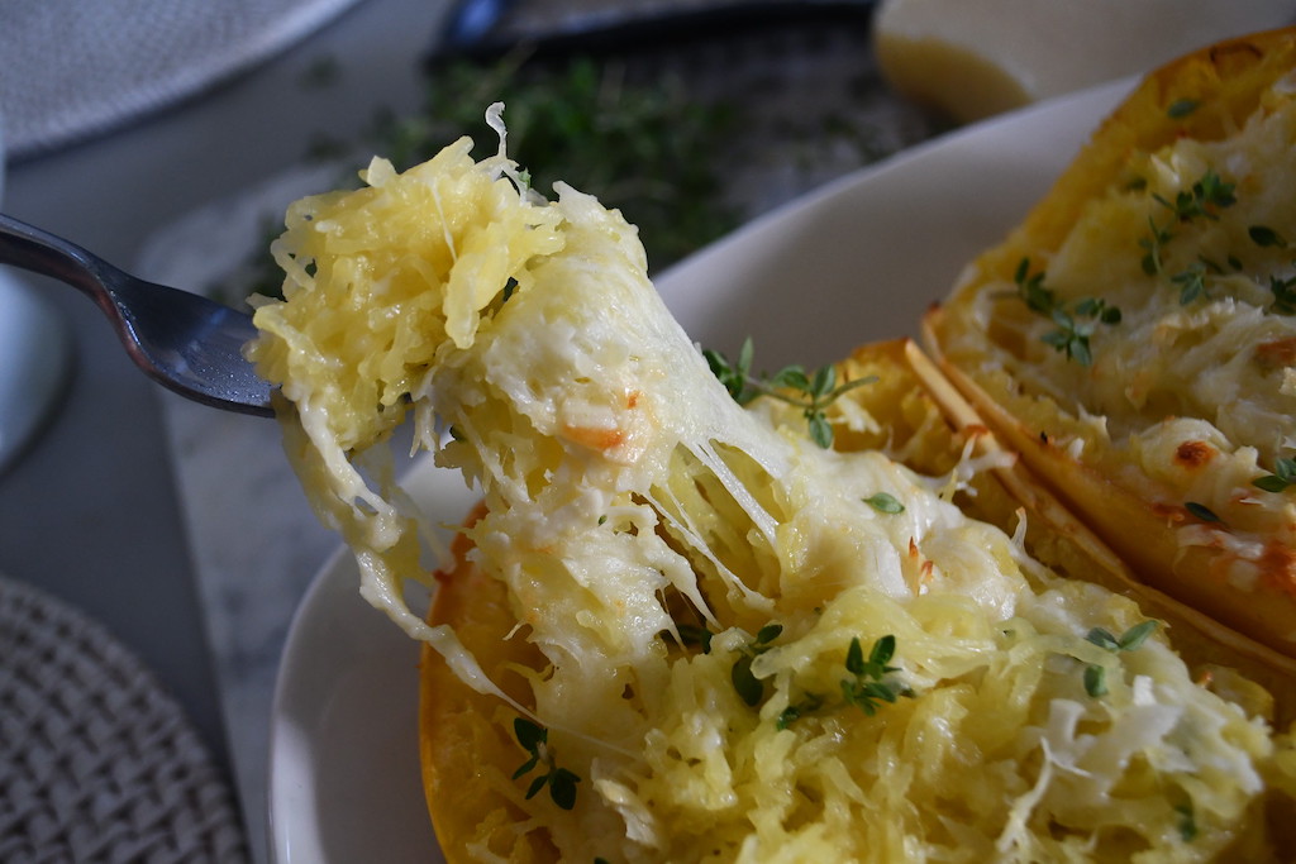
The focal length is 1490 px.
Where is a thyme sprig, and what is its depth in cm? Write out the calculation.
Position in the image: (786, 387)
Endpoints: (703, 356), (875, 381)
Span in pixels = √((875 − 703)² + (381 − 356)²) = 174 px
True span ≈ 3.0 cm
Distance = focal length × true span ÷ span in pixels = 1490 × 3.0 ÷ 174 = 25.7 cm
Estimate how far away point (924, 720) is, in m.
0.22
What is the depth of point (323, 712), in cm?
25.7
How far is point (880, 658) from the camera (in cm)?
21.2
